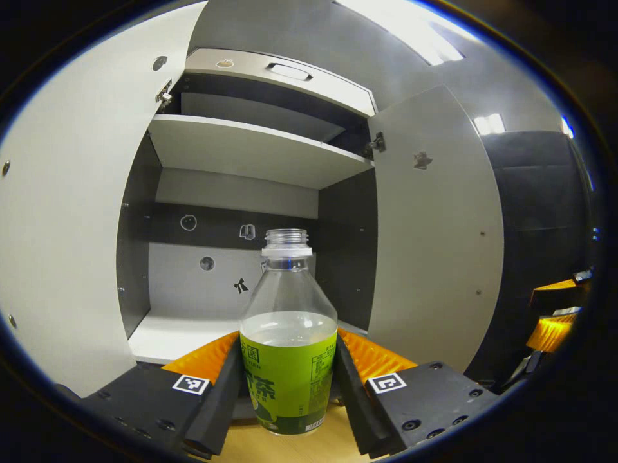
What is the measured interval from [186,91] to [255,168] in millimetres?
311

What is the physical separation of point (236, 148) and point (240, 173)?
153 mm

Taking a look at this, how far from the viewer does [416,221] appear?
1.118 ft

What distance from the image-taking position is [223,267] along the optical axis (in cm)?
50.9

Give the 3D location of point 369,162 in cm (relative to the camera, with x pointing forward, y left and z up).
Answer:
(45.7, -14.9, 18.8)

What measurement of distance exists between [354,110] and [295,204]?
36.1 cm

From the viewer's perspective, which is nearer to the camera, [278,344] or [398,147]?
[278,344]

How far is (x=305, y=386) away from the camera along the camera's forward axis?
3.49 inches

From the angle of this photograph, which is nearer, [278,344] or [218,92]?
[278,344]

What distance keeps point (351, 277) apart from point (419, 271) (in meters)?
0.20

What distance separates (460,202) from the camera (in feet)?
0.86

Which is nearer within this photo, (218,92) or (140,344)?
(140,344)

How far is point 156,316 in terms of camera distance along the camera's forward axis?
0.36 meters

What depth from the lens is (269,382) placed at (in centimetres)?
8.7

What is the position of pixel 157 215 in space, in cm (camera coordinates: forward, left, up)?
(43.3, 39.4, 4.9)

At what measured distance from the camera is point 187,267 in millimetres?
464

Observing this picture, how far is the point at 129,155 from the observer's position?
180 mm

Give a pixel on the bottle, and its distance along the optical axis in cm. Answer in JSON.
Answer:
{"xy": [288, 335], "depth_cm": 9.6}

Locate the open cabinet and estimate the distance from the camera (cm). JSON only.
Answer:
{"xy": [237, 148], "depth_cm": 38.7}
